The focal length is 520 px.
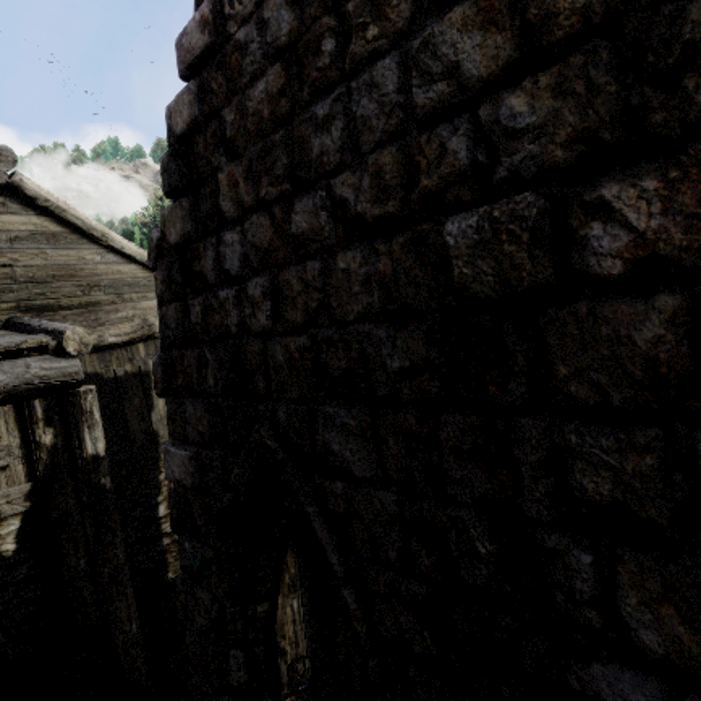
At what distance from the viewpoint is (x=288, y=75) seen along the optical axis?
9.73ft

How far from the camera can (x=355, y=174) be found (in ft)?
8.50

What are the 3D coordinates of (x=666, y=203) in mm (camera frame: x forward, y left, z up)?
(1500, -959, 452)

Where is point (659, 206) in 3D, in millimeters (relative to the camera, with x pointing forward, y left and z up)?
(1515, -948, 446)

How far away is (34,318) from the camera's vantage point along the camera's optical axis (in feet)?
31.0

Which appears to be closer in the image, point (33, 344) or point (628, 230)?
point (628, 230)

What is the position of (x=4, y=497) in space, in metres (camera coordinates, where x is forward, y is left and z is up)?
(8.88, 5.61, -2.34)

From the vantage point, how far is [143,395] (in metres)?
10.8

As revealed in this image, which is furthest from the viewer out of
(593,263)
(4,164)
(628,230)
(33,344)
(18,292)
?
(18,292)

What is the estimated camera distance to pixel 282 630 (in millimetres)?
4273

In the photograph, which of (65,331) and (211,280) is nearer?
(211,280)

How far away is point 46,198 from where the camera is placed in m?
9.35

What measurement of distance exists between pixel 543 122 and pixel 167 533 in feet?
36.5

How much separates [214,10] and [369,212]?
232 centimetres

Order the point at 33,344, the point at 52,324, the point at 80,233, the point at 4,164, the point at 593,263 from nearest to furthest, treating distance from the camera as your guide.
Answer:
the point at 593,263 → the point at 33,344 → the point at 52,324 → the point at 4,164 → the point at 80,233

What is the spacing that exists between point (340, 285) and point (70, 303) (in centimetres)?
892

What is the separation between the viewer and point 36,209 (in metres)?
9.41

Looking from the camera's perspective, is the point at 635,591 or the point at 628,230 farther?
the point at 635,591

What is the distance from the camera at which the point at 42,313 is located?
9.66 m

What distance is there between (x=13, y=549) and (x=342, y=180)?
9.29m

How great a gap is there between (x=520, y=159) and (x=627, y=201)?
44cm

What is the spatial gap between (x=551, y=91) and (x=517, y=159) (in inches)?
9.9

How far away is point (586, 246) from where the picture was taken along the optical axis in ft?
5.59
